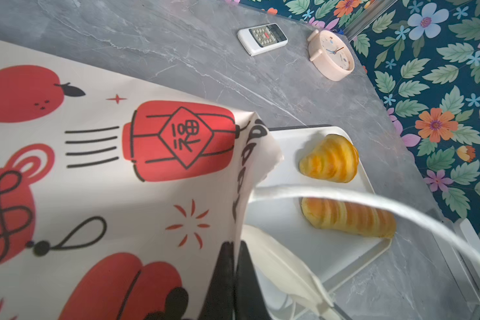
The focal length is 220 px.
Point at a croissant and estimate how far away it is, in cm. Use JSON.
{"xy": [331, 161], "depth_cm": 35.7}
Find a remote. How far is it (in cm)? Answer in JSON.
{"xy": [264, 38], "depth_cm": 45.3}
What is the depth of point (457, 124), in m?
0.567
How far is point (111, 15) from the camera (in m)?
0.316
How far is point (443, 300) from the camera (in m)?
0.415
